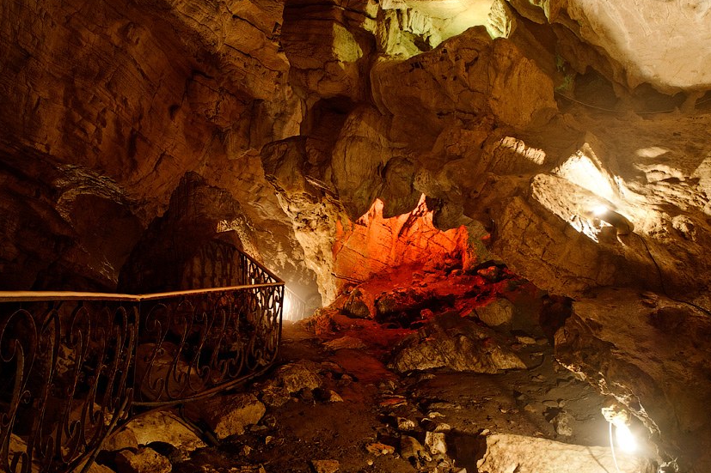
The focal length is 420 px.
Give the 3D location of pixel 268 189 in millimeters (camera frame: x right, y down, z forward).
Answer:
(-2317, -1246, 11072)

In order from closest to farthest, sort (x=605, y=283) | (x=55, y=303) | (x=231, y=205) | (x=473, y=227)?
(x=55, y=303)
(x=605, y=283)
(x=231, y=205)
(x=473, y=227)

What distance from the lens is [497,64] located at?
6.52m

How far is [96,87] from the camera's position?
5.99 meters

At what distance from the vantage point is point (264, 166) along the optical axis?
10747 mm

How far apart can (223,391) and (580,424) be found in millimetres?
4208

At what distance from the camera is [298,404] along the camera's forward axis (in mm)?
5122

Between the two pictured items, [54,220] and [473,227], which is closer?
[54,220]

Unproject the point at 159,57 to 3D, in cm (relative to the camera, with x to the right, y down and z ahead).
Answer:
(-322, -292, 680)

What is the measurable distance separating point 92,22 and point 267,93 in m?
3.27

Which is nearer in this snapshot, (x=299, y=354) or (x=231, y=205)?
(x=299, y=354)

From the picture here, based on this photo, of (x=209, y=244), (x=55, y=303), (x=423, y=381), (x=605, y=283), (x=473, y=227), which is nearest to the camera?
(x=55, y=303)

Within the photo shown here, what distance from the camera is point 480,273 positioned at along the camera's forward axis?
484 inches

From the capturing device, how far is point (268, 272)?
6.01 metres

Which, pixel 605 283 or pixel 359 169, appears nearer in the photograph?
pixel 605 283

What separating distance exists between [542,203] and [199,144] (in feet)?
20.9

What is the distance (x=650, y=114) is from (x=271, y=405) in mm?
5656

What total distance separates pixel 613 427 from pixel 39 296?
5.45 m

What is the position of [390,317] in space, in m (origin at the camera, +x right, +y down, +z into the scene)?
(0.94, 2.21, 11.46)

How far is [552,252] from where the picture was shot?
5735 millimetres

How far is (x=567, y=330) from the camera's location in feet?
18.5

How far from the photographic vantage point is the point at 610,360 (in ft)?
15.6

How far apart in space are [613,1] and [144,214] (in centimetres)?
794
